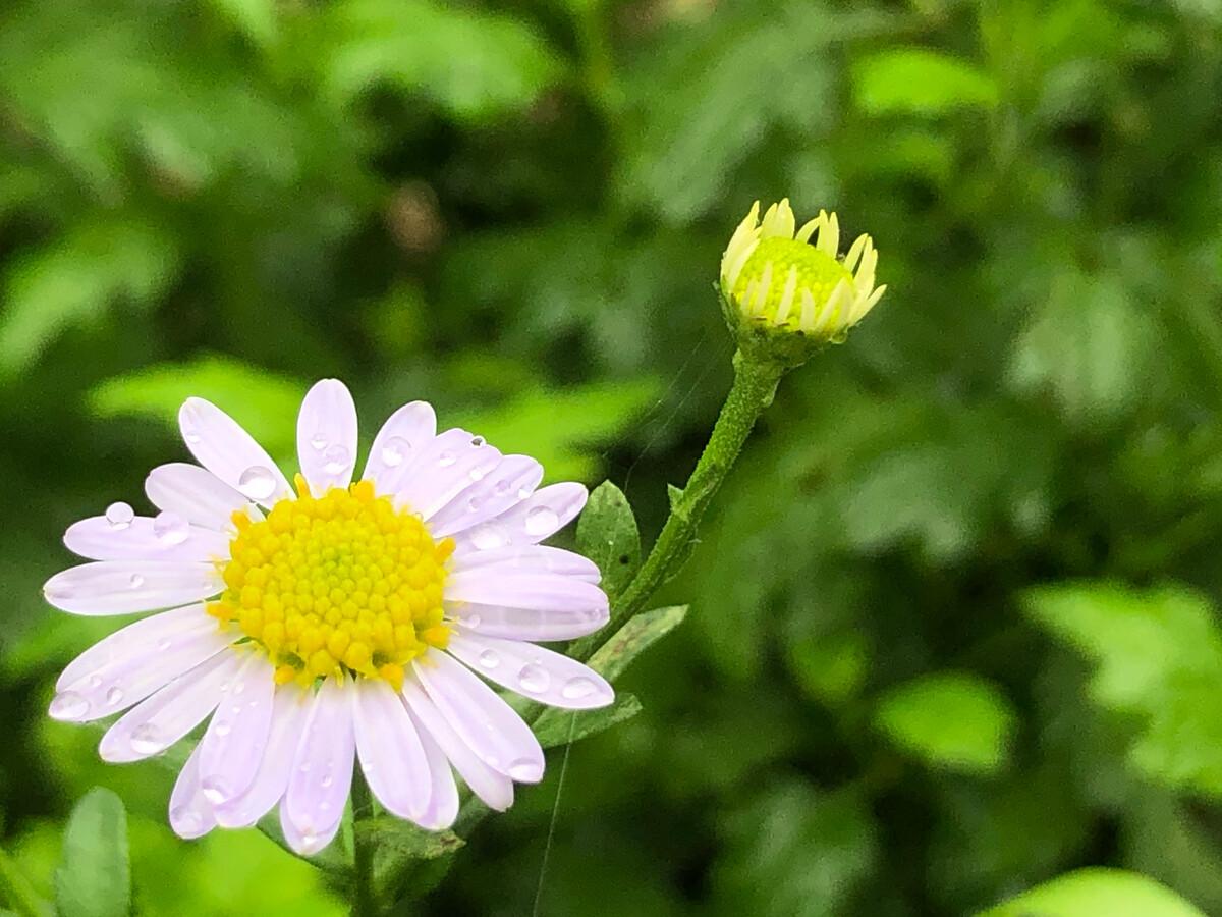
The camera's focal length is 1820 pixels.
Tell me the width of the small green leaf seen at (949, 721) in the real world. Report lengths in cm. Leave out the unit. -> 0.8
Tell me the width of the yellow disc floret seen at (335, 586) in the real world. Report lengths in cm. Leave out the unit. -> 1.0
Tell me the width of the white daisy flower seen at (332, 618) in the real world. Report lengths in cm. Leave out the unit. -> 2.5
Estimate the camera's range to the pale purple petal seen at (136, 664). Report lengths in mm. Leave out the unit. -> 80
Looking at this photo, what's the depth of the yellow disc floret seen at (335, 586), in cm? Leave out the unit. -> 8.4
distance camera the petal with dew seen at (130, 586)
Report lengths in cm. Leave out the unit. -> 8.2
